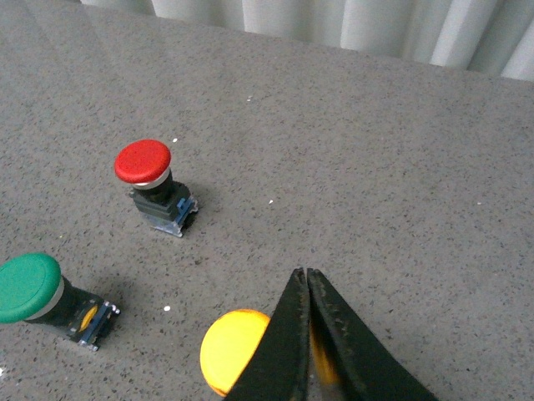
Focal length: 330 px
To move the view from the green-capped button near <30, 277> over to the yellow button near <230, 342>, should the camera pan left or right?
right
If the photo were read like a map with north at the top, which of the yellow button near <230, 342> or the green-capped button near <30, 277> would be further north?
the green-capped button
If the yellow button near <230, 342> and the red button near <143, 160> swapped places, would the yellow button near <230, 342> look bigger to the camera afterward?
no
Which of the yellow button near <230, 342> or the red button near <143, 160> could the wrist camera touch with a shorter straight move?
the yellow button
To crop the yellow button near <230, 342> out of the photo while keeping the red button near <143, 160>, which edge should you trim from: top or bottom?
bottom
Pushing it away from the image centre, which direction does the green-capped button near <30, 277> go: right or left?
left
